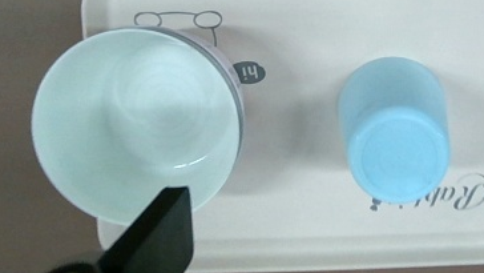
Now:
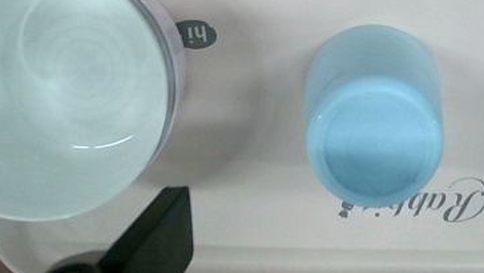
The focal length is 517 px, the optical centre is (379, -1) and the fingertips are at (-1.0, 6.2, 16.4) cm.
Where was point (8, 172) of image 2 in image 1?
[116, 188]
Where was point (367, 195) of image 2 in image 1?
[394, 194]
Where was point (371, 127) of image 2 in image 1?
[396, 144]
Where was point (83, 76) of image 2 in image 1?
[165, 112]
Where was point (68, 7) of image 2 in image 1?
[149, 59]
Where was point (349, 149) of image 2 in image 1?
[379, 162]
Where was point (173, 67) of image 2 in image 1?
[240, 104]
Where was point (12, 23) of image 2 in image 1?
[108, 76]
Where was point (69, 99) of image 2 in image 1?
[155, 130]
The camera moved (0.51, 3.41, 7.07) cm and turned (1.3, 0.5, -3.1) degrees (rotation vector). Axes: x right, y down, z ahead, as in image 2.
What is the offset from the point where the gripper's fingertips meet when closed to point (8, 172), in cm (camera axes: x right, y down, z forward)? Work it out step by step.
Same point in image 1: (116, 188)
Lens distortion: small
Without the rotation = (116, 188) rotated by (-1.3, -0.5, 3.1) degrees = (98, 187)
Disparity in x = 98 − 8 = 90 px
Pixels from centre = 98 − 379 = -281 px
Depth = (focal length × move right − pixels from centre × move ahead) / disparity = (517 × 0.51 − (-281) × 7.07) / 90 = (263.67 − (-1986.67)) / 90 = 2250.34 / 90 = 25.0 cm
Right of the camera ≈ -18.1 cm
Down from the camera ≈ 8.5 cm
From the fingertips = (right, down, depth) − fingertips = (-18.1, 8.5, 25.0) − (-1.0, 6.2, 16.4) = (-17.1, 2.3, 8.6) cm
Between the fingers? no
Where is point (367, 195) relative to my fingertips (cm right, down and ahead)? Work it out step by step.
Same point in image 1: (394, 194)
Lens distortion: small
Without the rotation = (394, 194) rotated by (-1.3, -0.5, 3.1) degrees = (379, 208)
Disparity in y = 208 − 195 = 13 px
Pixels from centre = 208 − (-1) = 209 px
Depth = (focal length × move down − pixels from centre × move ahead) / disparity = (517 × 3.41 − 209 × 7.07) / 13 = (1762.97 − 1477.63) / 13 = 285.34 / 13 = 21.9 cm
Right of the camera = (x − centre x) × depth / focal length = (367 − 379) × 21.9 / 517 = -0.5 cm
Down from the camera = (y − centre y) × depth / focal length = (195 − (-1)) × 21.9 / 517 = 8.3 cm
From the fingertips = (right, down, depth) − fingertips = (-0.5, 8.3, 21.9) − (-1.0, 6.2, 16.4) = (0.5, 2.1, 5.5) cm
Between the fingers? no
